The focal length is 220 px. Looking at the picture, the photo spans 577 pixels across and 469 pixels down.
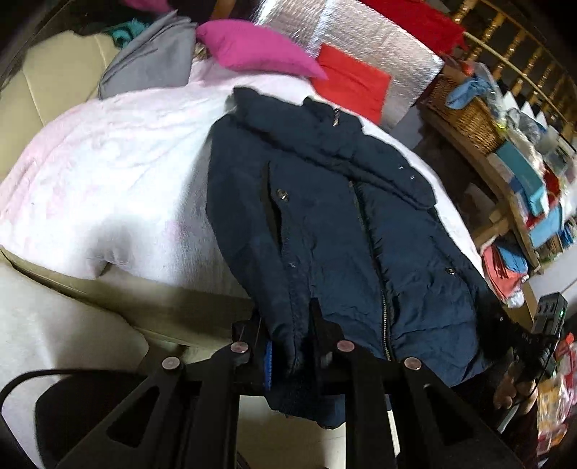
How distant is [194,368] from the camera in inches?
2.65

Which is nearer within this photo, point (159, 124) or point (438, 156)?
point (159, 124)

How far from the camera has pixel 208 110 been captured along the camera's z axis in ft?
1.121

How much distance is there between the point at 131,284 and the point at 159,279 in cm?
3.1

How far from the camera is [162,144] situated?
0.837ft

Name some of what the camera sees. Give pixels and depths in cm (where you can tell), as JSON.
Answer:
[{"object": "navy padded jacket", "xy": [324, 216]}, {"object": "silver foil sheet", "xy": [379, 39]}, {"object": "magenta cushion", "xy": [260, 47]}, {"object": "grey garment", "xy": [151, 61]}, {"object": "red cushion", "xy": [349, 83], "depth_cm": 77.1}, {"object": "wicker basket", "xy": [465, 112]}]

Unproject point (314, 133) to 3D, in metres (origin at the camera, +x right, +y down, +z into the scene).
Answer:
(0.037, -0.155, 0.273)

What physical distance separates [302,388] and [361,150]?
0.959 feet

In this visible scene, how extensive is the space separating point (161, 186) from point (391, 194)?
0.303 meters

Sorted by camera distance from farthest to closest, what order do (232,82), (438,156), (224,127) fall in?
(438,156)
(232,82)
(224,127)

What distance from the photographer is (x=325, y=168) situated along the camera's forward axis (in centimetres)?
27.2

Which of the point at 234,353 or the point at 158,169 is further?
the point at 158,169

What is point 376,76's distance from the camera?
0.789 meters

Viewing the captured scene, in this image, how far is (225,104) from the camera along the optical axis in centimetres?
37.9

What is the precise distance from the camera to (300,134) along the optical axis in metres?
0.271

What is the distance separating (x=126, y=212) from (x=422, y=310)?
31.8cm

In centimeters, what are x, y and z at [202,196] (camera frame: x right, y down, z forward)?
(-9.5, -5.8, 23.2)

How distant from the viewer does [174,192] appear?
220 mm
